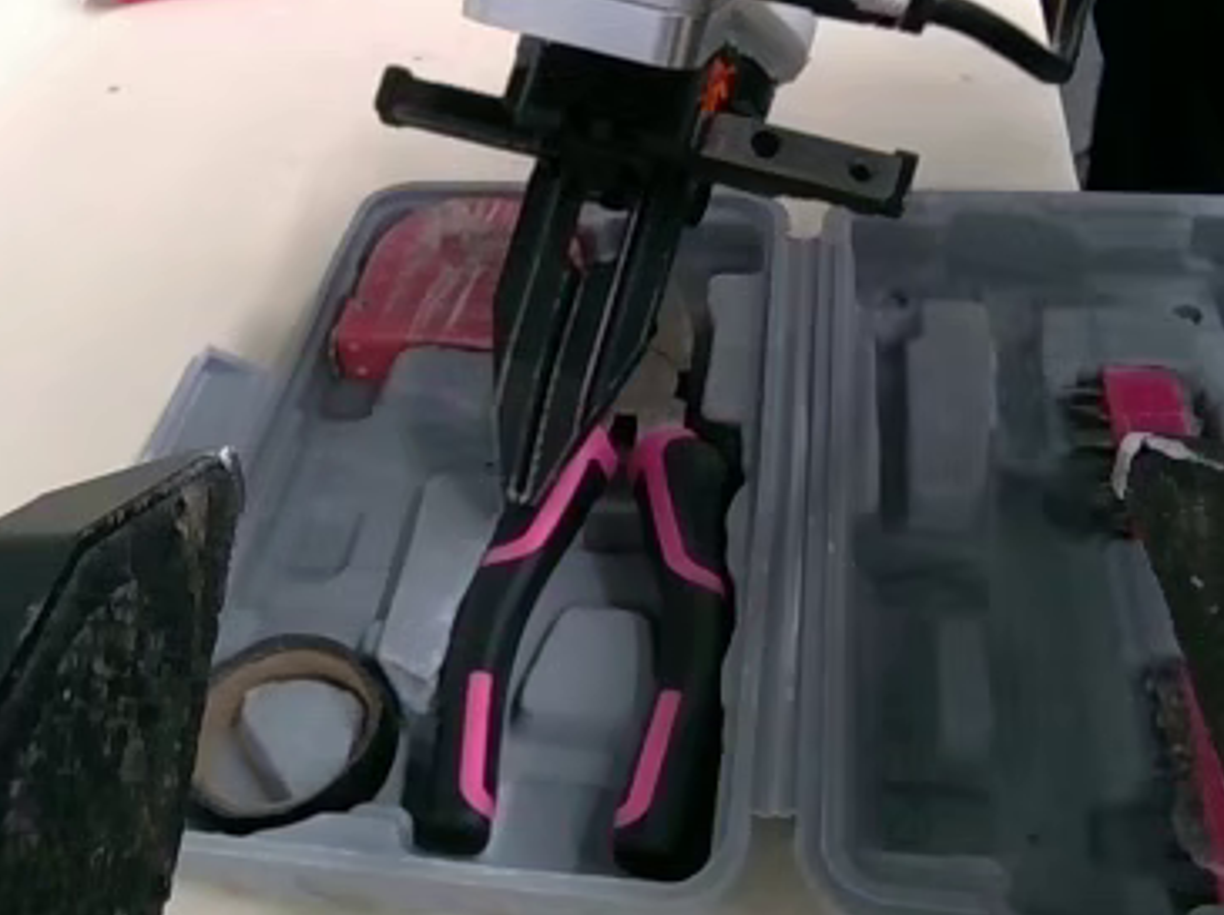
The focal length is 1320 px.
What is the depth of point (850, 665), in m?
0.25
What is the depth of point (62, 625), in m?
0.07
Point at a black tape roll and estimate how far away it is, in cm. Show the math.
Pixel: (296, 655)
Edges: (296, 635), (296, 819)
Size in the image = 819 - 635 = 184 px
True size ≈ 3.7 cm
Depth = focal length × true size / size in the image = 1320 × 3.7 / 184 = 26.5 cm
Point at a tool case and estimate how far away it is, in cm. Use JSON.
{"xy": [950, 638], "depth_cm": 25.6}
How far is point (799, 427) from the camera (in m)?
0.29
